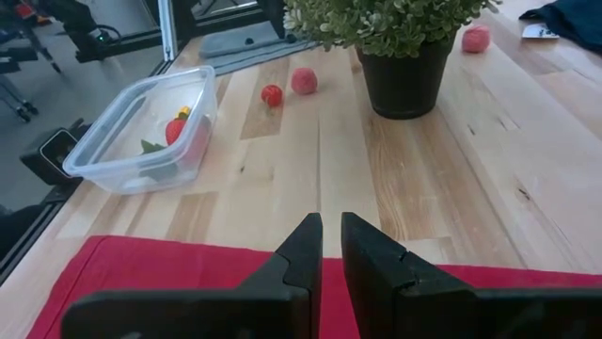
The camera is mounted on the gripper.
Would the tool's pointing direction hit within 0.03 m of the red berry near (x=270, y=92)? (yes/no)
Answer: no
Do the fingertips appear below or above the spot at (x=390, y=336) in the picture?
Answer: above
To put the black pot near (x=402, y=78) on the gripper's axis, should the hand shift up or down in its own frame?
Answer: up
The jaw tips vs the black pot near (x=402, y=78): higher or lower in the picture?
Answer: lower
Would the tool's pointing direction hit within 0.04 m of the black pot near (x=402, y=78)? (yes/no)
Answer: no
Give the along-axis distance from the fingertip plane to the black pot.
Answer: approx. 0.179 m
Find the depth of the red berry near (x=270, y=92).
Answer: approx. 0.366 m
